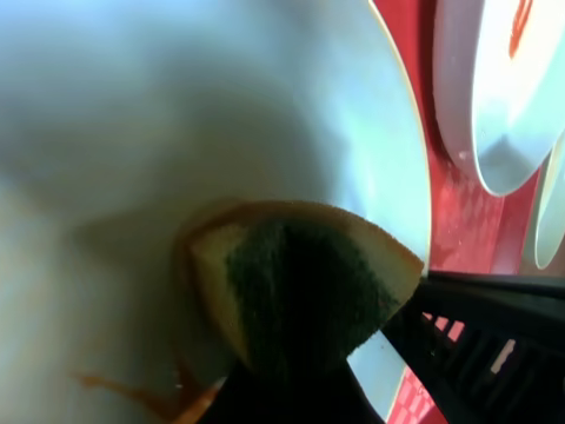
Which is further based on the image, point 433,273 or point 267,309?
point 433,273

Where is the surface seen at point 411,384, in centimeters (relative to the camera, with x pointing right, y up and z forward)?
(7.0, -9.4, 20.4)

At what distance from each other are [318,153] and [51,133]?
0.223 ft

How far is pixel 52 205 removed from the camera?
0.211 ft

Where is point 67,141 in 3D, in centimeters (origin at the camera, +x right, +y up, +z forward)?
(-3.5, 1.1, 6.4)

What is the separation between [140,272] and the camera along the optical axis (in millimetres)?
78

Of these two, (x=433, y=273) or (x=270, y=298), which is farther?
(x=433, y=273)

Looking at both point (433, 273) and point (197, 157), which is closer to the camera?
point (197, 157)

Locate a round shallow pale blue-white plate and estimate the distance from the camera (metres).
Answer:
(94, 141), 0.067 metres

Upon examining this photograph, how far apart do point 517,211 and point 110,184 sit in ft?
0.927

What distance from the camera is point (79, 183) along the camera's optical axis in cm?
6.7

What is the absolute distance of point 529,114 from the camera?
217mm

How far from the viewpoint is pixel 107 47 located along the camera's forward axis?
0.063 meters

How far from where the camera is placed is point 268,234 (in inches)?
2.91

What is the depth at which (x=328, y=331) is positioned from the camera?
72 mm

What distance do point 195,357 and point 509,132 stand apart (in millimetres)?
209

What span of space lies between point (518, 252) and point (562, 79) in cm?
12.9

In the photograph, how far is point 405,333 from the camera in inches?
5.05
